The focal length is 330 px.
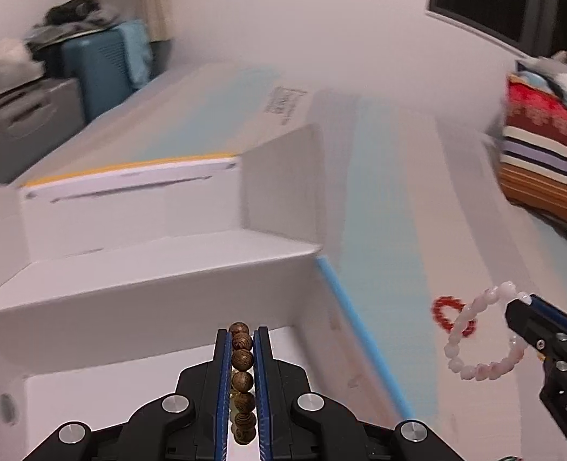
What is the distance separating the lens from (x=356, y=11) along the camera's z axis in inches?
39.71

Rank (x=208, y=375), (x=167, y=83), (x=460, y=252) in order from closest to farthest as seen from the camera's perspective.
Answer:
(x=208, y=375) → (x=460, y=252) → (x=167, y=83)

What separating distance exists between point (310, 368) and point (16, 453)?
32.7 centimetres

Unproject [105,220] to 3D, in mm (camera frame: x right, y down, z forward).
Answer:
(-255, -18, 432)

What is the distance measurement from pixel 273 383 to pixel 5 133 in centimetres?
85.6

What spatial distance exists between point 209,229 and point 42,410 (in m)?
0.345

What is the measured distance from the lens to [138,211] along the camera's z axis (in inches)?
17.78

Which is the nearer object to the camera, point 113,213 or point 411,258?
point 113,213

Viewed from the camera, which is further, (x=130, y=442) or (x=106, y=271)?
(x=106, y=271)

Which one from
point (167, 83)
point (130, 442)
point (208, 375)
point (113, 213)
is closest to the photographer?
point (130, 442)

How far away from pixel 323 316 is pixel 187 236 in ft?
0.857

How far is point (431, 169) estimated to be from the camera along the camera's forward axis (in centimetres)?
84.6

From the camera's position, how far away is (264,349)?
0.103 meters

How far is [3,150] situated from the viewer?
56.6 cm

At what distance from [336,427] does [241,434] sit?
5.5 cm

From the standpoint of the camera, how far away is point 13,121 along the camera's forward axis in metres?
0.585

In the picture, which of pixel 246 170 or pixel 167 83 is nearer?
pixel 246 170

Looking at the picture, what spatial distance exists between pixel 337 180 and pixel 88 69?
80.3 cm

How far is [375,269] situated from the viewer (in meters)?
0.496

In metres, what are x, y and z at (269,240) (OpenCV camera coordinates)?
(-0.016, 0.012, 0.378)

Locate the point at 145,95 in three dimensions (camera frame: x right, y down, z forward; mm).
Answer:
(-425, -444, 937)

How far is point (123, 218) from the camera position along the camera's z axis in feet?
1.454

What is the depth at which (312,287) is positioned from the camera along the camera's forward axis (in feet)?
1.073
